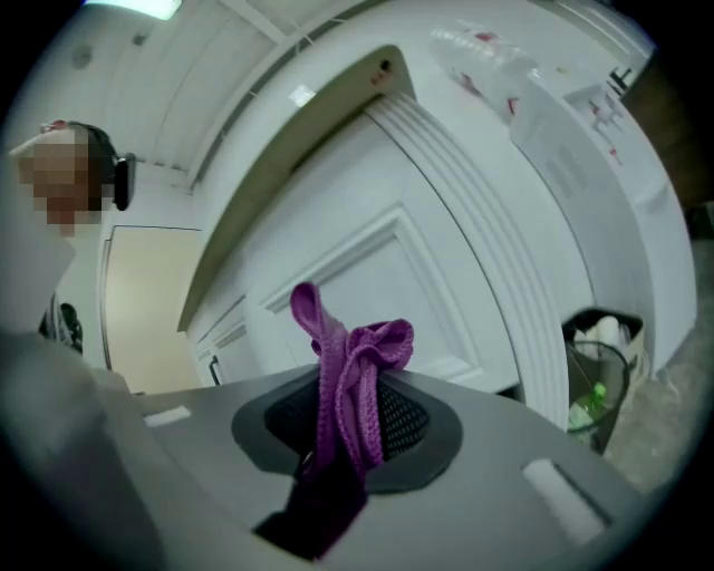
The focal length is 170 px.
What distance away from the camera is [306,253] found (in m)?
0.196

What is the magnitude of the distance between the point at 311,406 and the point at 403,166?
203mm

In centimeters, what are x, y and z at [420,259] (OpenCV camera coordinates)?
(5.5, -2.0, 14.2)

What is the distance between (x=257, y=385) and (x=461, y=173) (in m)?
0.208

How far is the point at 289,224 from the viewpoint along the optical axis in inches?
8.09

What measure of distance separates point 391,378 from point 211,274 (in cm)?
41.1

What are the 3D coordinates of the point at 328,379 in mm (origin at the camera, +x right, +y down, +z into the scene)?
(-16, 55, 87)

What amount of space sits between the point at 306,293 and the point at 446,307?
11.3 cm

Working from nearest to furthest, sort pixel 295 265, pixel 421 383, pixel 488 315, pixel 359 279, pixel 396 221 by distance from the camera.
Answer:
pixel 421 383 < pixel 488 315 < pixel 396 221 < pixel 359 279 < pixel 295 265

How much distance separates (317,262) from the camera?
0.618 feet

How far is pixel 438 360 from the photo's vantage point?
13.9 cm

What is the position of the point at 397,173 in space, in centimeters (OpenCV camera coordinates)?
(3.9, -10.4, 14.3)

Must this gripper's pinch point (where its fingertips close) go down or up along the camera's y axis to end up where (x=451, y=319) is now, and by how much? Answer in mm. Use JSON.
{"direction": "up", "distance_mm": 21}

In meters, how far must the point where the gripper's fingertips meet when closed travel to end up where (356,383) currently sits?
0.019

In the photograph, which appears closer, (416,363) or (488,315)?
(488,315)

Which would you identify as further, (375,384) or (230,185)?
(230,185)

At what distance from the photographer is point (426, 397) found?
0.203ft

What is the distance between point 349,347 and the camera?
3.73 inches

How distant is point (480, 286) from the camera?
0.119 meters

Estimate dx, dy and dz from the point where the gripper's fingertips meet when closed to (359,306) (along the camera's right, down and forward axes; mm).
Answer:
(10, -28, 67)

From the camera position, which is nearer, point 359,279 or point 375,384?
point 375,384

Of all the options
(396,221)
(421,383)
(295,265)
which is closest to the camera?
(421,383)

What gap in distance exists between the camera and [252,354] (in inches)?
10.69

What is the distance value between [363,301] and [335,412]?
107mm

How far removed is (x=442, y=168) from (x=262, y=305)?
0.933ft

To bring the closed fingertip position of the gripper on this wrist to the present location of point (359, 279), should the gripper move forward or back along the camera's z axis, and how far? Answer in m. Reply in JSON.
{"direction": "forward", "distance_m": 0.065}

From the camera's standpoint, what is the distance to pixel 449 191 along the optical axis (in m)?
0.125
